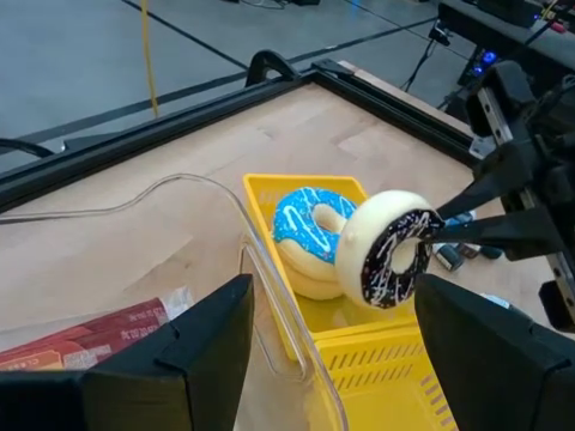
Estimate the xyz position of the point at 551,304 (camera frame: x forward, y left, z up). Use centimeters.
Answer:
(26.0, -18.2, -6.2)

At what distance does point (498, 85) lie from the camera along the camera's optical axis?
254 millimetres

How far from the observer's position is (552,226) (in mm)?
223

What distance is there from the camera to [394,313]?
30.3 cm

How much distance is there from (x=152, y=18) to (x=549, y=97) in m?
3.24

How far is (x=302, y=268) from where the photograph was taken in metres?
0.27

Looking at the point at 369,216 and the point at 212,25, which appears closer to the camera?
the point at 369,216

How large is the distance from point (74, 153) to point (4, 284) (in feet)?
0.43

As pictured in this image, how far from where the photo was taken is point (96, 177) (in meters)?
0.35

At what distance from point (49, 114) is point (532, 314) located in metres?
2.06

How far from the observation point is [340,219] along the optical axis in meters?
0.30

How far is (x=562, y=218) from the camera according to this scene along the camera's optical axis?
235 millimetres

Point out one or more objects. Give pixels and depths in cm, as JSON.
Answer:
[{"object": "chocolate doughnut", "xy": [392, 249], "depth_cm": 22.4}]

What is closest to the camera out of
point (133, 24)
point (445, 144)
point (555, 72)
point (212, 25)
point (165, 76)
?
point (445, 144)

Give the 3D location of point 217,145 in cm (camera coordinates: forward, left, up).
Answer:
(44.4, 7.9, 7.9)

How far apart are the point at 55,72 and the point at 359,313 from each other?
2368 mm

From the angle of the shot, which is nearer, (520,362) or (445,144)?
(520,362)

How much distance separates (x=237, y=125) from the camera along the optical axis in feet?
1.61
